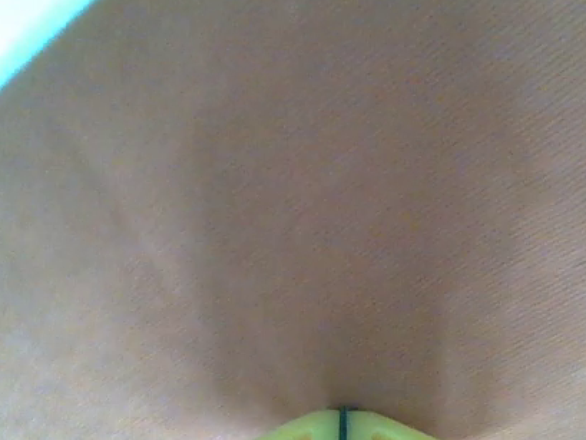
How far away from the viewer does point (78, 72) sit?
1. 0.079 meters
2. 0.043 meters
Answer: 1
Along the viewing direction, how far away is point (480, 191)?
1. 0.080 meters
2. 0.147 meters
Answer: 1
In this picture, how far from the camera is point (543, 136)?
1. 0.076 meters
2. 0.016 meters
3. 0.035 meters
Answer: 1
